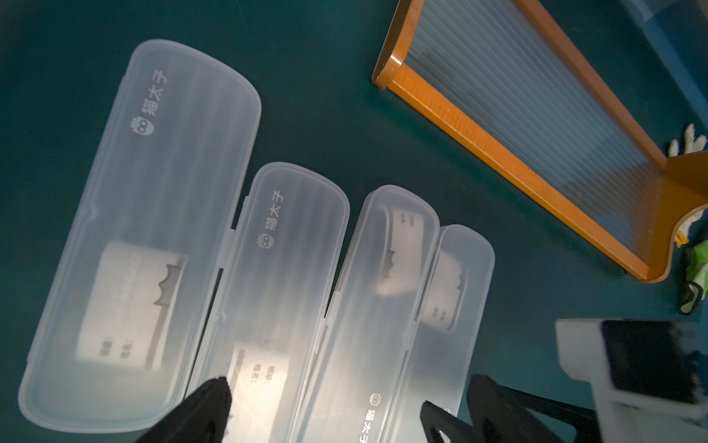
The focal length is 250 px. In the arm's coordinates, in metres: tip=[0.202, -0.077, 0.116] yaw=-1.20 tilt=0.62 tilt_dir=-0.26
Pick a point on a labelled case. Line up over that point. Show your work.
Labelled case: pixel (151, 234)
Where the gripper would land: (302, 310)
Offset right in the image ≈ -0.091 m
Offset up in the image ≈ 0.051 m
Image right, in the arm's axes = (cos(yaw), sin(yaw)) = (cos(-1.20), sin(-1.20)) = (0.362, -0.932)
Image up, in the arm's axes = (-sin(yaw), cos(yaw)) = (0.932, 0.362)
Move = offset right × image right + offset up × image up = -0.091 × (0.362, -0.932) + 0.051 × (0.932, 0.362) = (0.015, 0.103) m
Goal = tip + move = (0.202, -0.077) + (0.015, 0.103) = (0.217, 0.026) m
Distance to move = √(0.015² + 0.103²) = 0.104 m
Lined up before the move (within 0.02 m)? 0.104 ≥ 0.02, so no
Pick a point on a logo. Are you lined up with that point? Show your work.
Logo: pixel (141, 125)
Where the gripper would land: (302, 310)
Offset right in the image ≈ -0.094 m
Offset up in the image ≈ 0.111 m
Image right, in the arm's axes = (cos(yaw), sin(yaw)) = (cos(-1.20), sin(-1.20)) = (0.362, -0.932)
Image up, in the arm's axes = (-sin(yaw), cos(yaw)) = (0.932, 0.362)
Move = offset right × image right + offset up × image up = -0.094 × (0.362, -0.932) + 0.111 × (0.932, 0.362) = (0.069, 0.128) m
Goal = tip + move = (0.202, -0.077) + (0.069, 0.128) = (0.271, 0.051) m
Distance to move = √(0.069² + 0.128²) = 0.145 m
Lined up (within 0.02 m)? 0.145 ≥ 0.02, so no
